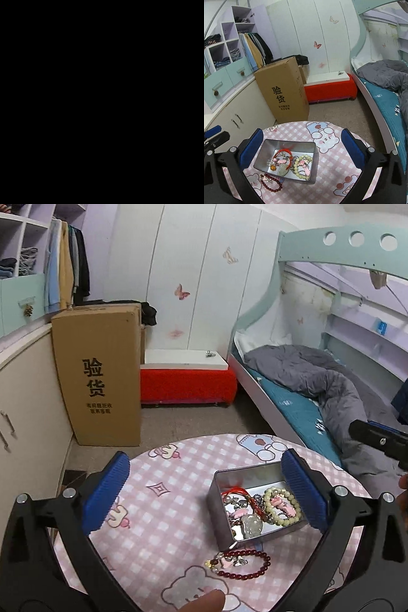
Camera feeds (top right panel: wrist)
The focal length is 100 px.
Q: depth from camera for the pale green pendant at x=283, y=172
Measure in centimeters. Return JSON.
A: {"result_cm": 20.7}
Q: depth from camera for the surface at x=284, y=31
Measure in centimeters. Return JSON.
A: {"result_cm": 121.8}
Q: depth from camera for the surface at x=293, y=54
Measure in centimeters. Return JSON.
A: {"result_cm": 145.1}
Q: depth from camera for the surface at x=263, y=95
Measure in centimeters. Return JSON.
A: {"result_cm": 112.4}
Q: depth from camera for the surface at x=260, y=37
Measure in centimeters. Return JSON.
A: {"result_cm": 111.2}
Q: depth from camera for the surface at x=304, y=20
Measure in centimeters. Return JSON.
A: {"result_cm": 108.4}
